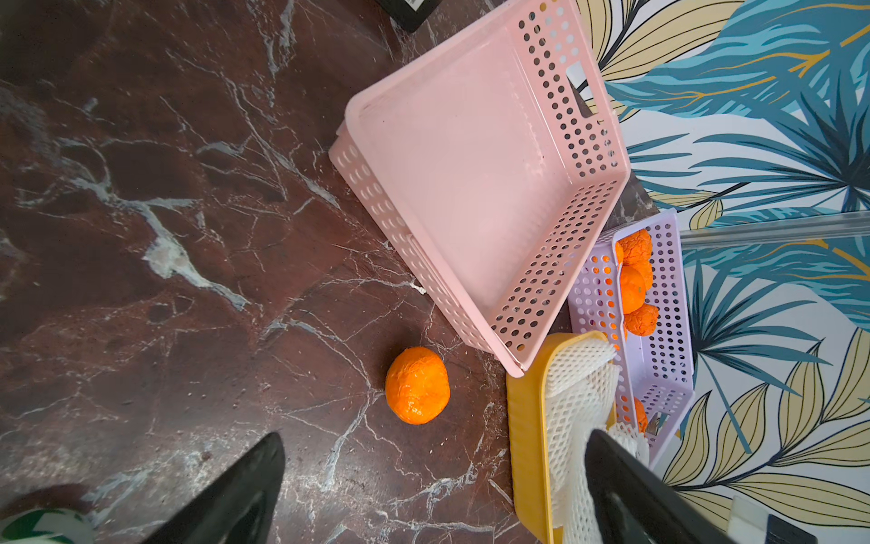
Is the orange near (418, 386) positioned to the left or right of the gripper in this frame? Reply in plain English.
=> Easy: left.
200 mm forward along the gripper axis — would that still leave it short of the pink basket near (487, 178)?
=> Yes.
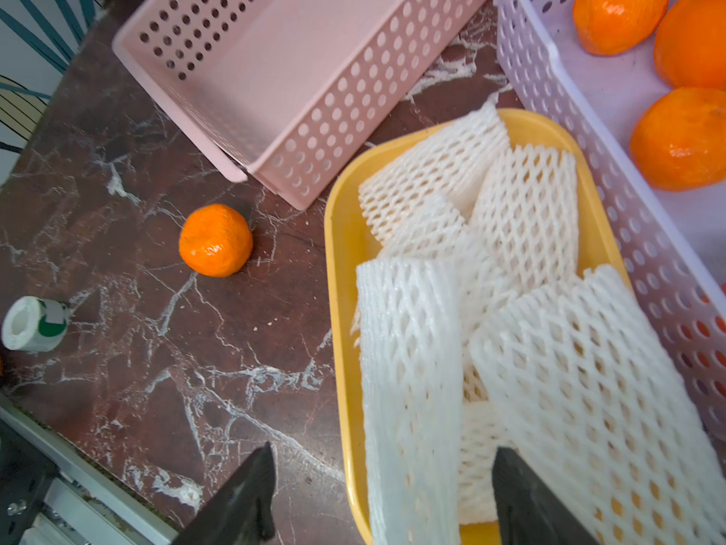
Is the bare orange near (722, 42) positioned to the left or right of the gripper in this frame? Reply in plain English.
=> Easy: right.
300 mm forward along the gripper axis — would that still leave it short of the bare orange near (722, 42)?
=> No.
